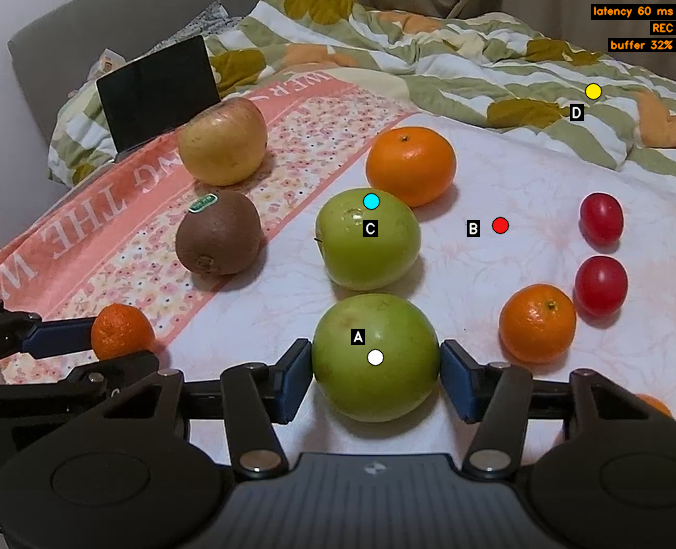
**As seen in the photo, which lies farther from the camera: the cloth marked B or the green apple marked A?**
The cloth.

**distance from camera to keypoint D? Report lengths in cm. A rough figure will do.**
68 cm.

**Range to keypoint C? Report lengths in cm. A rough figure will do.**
19 cm.

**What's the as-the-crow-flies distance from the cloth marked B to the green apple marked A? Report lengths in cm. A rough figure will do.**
15 cm.

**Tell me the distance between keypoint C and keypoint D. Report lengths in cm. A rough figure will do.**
84 cm.

